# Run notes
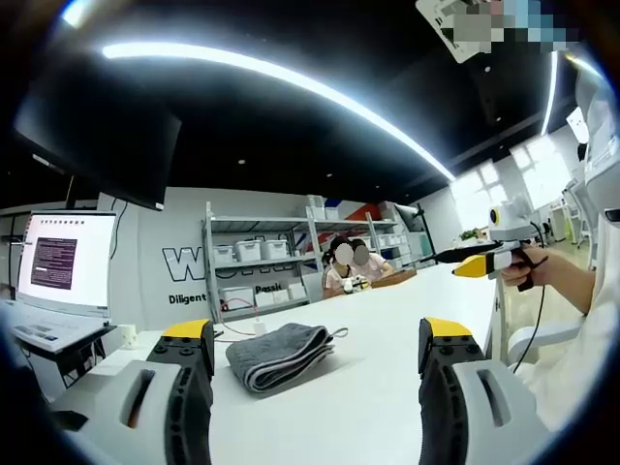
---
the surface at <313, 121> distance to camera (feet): 7.9
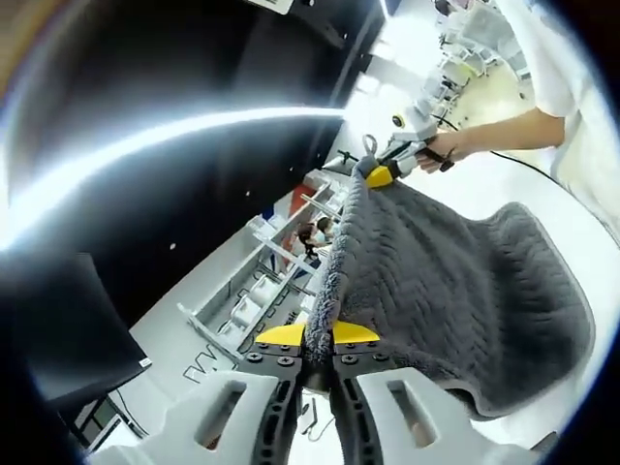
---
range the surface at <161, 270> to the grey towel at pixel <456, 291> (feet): 9.7
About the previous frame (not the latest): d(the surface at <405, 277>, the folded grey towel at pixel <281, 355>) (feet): 4.4
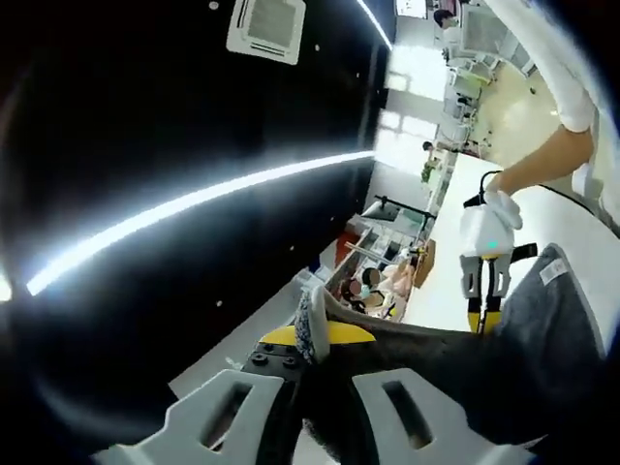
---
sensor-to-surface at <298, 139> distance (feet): 8.4
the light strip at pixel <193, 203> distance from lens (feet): 5.1
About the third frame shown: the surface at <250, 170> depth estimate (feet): 6.9
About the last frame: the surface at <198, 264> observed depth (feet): 6.5
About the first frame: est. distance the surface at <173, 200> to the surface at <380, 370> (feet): 10.4
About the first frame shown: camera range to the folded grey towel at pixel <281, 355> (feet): 0.9
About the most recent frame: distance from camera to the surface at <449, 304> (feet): 2.0
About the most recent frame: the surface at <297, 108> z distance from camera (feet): 7.5
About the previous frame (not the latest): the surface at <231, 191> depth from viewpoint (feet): 9.6
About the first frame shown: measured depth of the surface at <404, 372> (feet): 0.7
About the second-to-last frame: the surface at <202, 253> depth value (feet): 9.5
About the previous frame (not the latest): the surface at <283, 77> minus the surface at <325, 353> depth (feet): 7.3
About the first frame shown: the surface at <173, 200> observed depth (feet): 8.1
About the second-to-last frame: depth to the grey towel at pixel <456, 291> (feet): 0.6
